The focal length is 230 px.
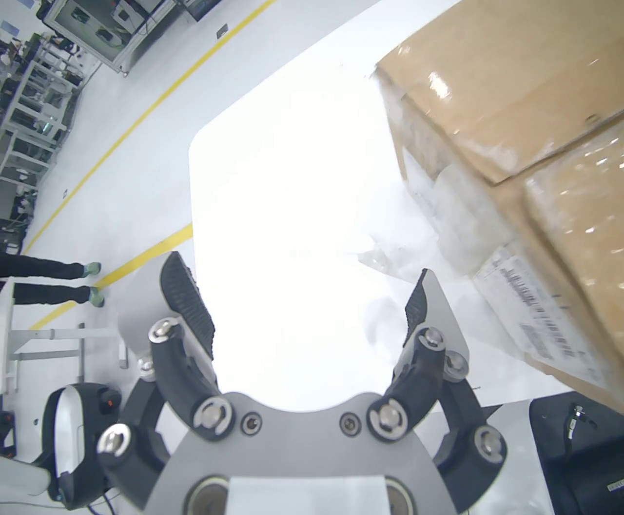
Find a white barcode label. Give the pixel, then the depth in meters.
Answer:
(531, 312), 0.140 meters

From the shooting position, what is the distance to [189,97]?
1.69m

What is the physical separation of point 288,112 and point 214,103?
58.70 inches

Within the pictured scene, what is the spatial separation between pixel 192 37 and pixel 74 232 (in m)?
2.16

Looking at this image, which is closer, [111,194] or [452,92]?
[452,92]

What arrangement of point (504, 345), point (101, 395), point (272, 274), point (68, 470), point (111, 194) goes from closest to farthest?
point (504, 345)
point (272, 274)
point (68, 470)
point (101, 395)
point (111, 194)

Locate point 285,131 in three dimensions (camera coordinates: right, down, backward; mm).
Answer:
(-28, -221, -398)

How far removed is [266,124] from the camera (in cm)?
42.3

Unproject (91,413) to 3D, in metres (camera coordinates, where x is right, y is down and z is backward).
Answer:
(-1.179, 0.864, -1.196)

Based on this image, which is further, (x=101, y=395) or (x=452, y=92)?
(x=101, y=395)

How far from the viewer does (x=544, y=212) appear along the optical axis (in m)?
0.09

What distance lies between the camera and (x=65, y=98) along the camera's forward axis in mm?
3076

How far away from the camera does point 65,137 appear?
307.6 centimetres

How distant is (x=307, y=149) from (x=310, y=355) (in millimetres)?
310

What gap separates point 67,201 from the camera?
98.98 inches

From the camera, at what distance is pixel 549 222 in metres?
0.09

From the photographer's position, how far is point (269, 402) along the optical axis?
0.33m

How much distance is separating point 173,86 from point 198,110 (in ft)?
1.82
